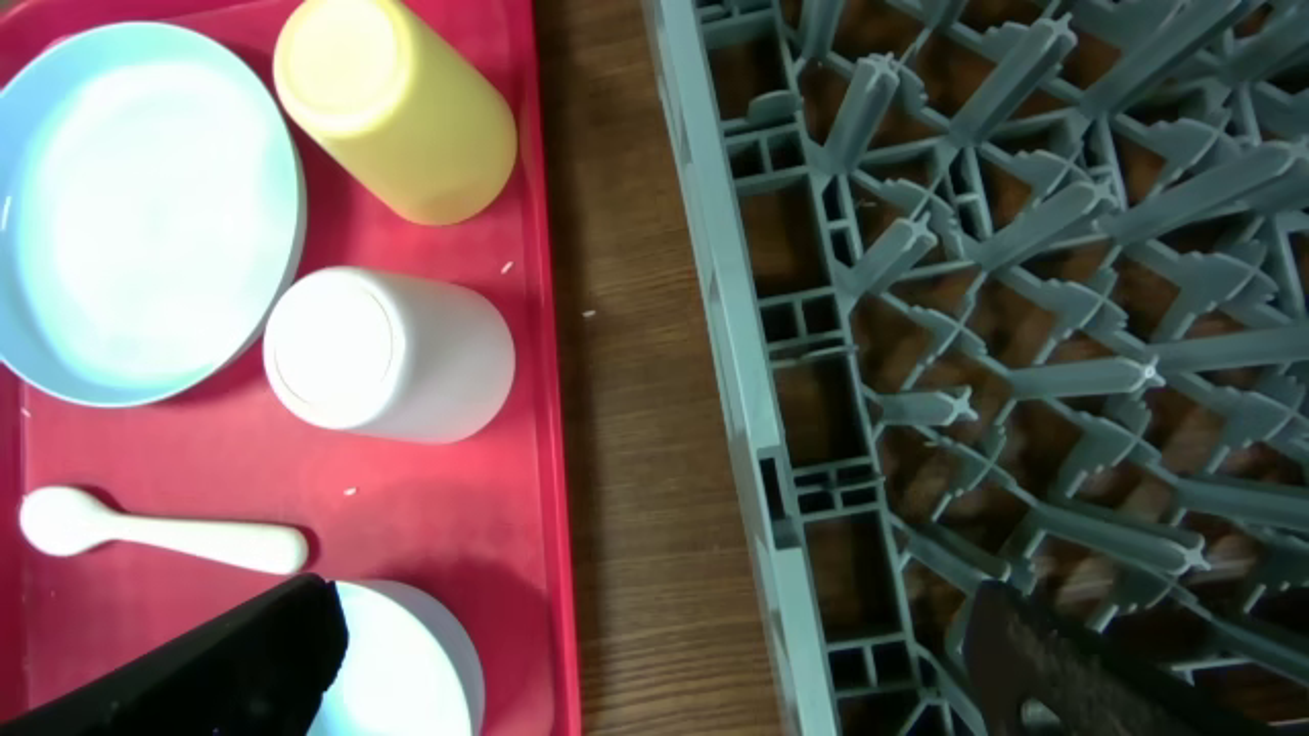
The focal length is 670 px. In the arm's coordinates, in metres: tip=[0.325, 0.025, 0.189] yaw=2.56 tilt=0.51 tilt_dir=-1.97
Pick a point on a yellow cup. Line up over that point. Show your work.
Yellow cup: at (383, 93)
Spot straight below the gripper: (695, 480)
Error right in the picture ≈ -0.104 m
Error up in the picture ≈ 0.139 m
Picture right, in the arm's axes = (cos(yaw), sin(yaw)) = (cos(2.56), sin(2.56)) = (-0.836, 0.549)
Picture up, in the arm's axes = (-sin(yaw), cos(yaw)) = (-0.549, -0.836)
Move = error right * picture right + error up * picture up = -0.104 * (-0.836, 0.549) + 0.139 * (-0.549, -0.836) = (0.011, -0.173) m
Goal = tip + move = (0.325, 0.025) + (0.011, -0.173) = (0.336, -0.148) m
Distance to move = sqrt(0.011^2 + (-0.173)^2) = 0.173 m
Lined up before the move (within 0.02 m)? 0.173 >= 0.02, so no
